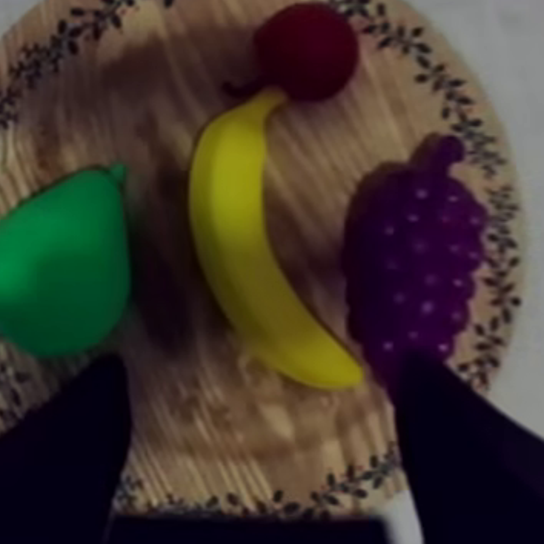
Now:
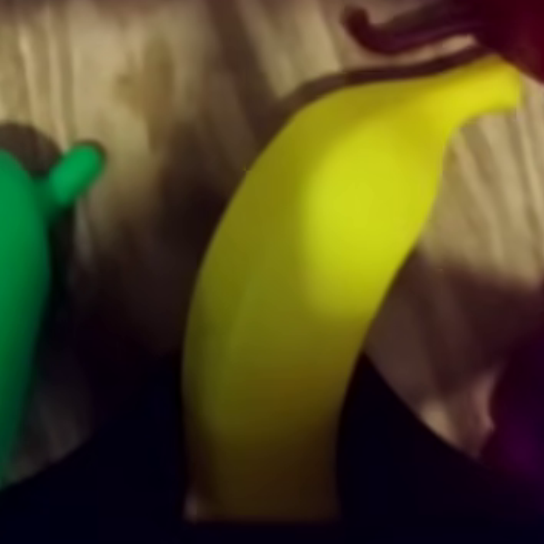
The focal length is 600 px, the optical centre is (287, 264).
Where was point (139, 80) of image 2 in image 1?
[144, 128]
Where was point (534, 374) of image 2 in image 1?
[349, 238]
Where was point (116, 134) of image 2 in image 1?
[136, 152]
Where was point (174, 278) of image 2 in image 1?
[168, 215]
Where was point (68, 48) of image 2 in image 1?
[112, 117]
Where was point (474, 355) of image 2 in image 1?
[322, 243]
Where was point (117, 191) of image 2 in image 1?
[139, 177]
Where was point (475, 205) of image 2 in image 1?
[302, 165]
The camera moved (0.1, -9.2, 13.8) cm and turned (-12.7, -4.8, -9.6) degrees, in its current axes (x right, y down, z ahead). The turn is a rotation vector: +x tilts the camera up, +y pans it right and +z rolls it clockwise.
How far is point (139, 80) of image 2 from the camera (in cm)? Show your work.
In image 1: (144, 128)
Lens distortion: too large to triangulate
Estimated depth ≈ 11.2 cm
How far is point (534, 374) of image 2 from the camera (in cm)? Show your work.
In image 1: (349, 238)
Lens distortion: too large to triangulate
Estimated depth ≈ 13.1 cm
